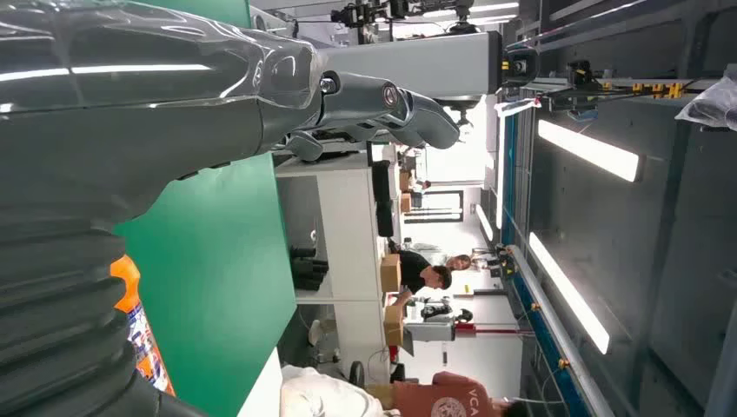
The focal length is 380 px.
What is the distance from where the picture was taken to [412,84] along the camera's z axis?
132.0 cm
